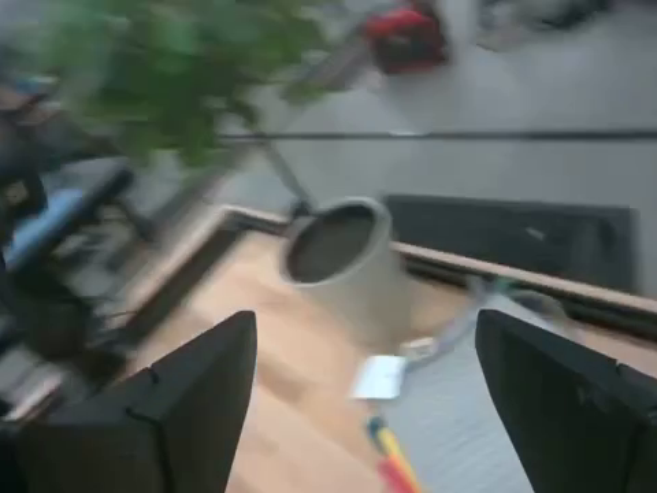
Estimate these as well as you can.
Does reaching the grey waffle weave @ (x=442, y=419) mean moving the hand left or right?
right
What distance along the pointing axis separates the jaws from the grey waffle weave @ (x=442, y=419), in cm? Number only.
15.4
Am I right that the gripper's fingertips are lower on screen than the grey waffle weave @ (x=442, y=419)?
no
